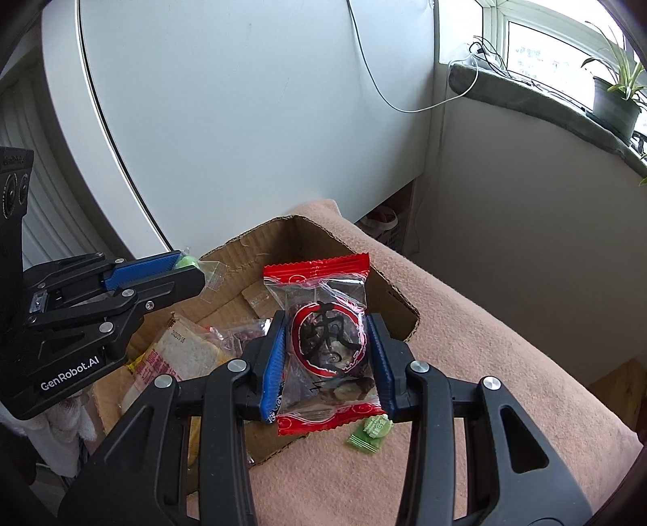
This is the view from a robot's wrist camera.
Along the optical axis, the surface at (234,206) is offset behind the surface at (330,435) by 5.3 inches.
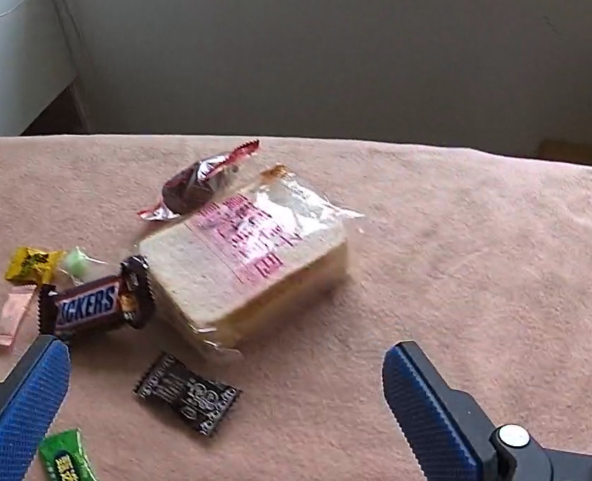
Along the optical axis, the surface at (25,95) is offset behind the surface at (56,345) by 21.6 inches.
